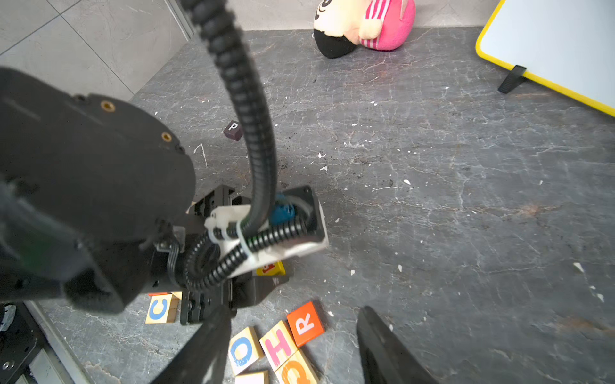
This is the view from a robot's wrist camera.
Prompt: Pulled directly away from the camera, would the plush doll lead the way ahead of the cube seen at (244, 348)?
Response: Yes.

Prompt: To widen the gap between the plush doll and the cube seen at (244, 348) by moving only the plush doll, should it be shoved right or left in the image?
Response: Right.

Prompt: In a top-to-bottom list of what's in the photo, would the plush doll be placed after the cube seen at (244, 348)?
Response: No.

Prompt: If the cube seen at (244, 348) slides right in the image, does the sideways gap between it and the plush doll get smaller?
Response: Yes.

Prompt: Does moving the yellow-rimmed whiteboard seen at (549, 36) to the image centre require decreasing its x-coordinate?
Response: Yes.

